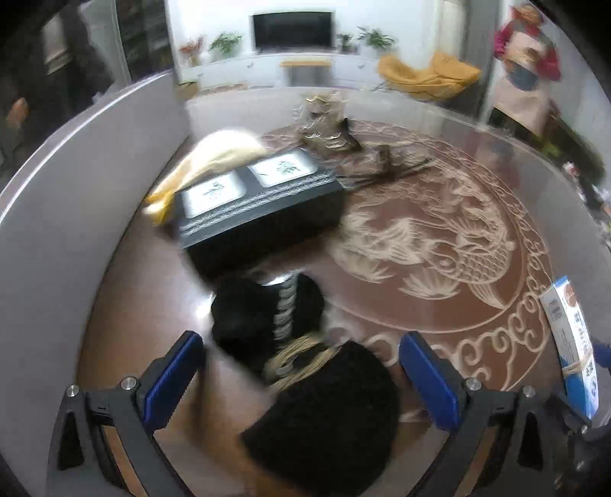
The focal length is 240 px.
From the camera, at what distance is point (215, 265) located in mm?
118

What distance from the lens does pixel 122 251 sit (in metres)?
0.135

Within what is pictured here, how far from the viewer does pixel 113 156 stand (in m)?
0.137

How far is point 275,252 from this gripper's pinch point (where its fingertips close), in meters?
0.043

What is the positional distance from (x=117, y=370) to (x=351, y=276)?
141mm

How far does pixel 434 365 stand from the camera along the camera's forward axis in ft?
0.231

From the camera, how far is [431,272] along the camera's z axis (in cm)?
12.2

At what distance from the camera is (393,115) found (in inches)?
10.52

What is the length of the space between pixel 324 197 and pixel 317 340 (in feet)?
0.235

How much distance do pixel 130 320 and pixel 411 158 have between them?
26.1 cm

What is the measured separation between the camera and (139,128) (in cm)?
16.4

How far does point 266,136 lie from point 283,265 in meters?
0.161

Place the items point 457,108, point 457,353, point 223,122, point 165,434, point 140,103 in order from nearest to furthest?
point 165,434 < point 457,353 < point 140,103 < point 223,122 < point 457,108

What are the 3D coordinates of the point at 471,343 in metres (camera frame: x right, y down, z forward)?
(0.092, 0.044, 0.096)

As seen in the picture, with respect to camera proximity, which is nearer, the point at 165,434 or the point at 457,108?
the point at 165,434

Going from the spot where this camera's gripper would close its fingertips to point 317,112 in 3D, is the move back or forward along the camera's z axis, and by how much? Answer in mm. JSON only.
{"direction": "forward", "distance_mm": 33}

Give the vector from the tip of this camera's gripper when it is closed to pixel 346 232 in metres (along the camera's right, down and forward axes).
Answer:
(0.028, -0.052, 0.008)

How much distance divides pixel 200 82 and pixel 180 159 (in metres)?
2.733

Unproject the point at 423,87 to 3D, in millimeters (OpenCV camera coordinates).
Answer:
(864, -1230, 1140)

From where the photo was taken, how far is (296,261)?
0.128m

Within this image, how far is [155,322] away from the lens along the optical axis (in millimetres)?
106

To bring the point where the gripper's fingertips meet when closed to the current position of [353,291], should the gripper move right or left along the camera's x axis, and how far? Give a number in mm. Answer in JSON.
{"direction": "right", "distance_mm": 27}

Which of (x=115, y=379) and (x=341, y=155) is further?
(x=341, y=155)

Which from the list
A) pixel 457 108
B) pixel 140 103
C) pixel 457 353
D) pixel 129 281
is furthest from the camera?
pixel 457 108

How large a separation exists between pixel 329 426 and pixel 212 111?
0.390 meters

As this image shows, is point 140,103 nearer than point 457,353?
No

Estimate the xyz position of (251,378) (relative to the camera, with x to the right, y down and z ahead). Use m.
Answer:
(-0.022, 0.051, 0.092)
